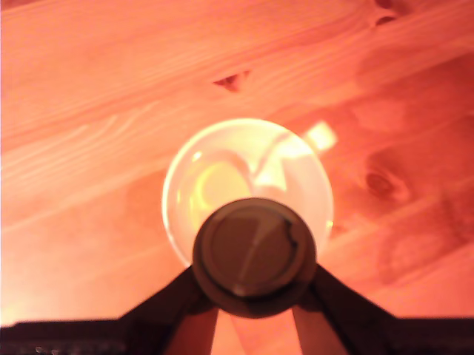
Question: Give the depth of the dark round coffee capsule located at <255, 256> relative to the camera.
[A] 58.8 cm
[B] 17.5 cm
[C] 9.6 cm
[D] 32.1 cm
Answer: C

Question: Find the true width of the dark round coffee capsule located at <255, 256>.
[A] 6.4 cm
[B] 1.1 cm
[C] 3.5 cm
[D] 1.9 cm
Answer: C

